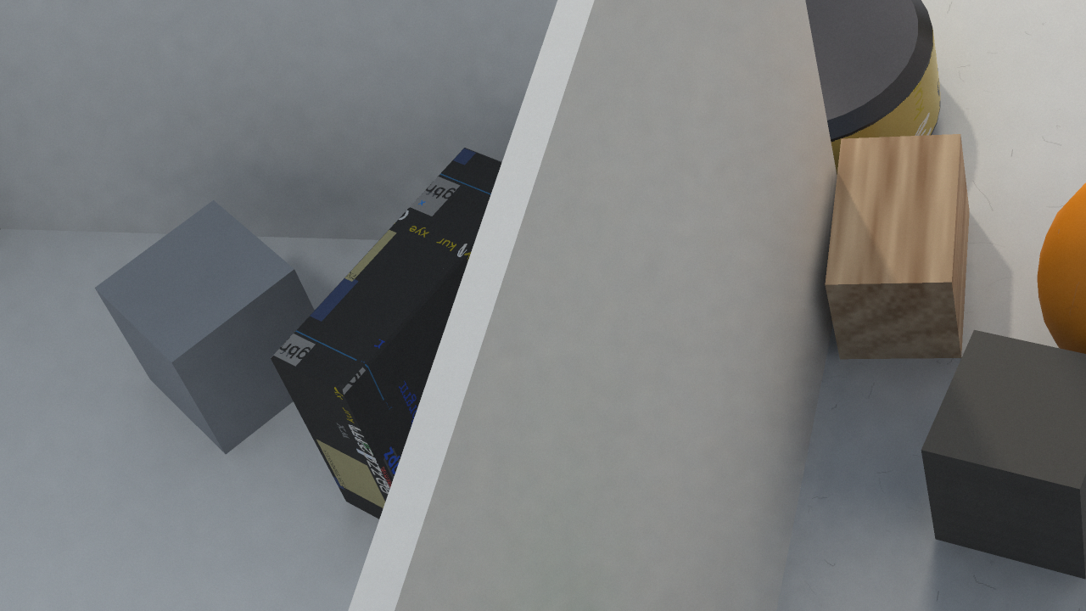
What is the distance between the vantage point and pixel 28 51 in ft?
2.050

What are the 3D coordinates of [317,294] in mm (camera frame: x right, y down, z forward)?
(-71, -4, 647)

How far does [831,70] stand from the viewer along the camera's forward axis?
61.2cm

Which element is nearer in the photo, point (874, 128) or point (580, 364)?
point (580, 364)

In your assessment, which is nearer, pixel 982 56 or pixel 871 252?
pixel 871 252

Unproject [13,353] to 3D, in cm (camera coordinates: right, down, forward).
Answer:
(-17.2, 1.6, 66.2)

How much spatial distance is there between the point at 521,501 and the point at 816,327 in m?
0.243

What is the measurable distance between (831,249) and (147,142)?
0.731 ft

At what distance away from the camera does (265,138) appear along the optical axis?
63.0 cm

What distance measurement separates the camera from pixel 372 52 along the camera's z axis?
588 millimetres

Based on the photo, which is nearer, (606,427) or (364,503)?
(606,427)

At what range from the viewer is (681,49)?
0.428m

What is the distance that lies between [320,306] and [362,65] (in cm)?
8.4

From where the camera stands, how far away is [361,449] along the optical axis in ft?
1.796

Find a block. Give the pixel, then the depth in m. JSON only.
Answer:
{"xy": [898, 248], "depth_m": 0.563}

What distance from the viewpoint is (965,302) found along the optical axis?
588 mm

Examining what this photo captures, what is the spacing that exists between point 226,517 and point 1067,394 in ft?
0.797

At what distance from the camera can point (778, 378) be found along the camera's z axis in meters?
0.528
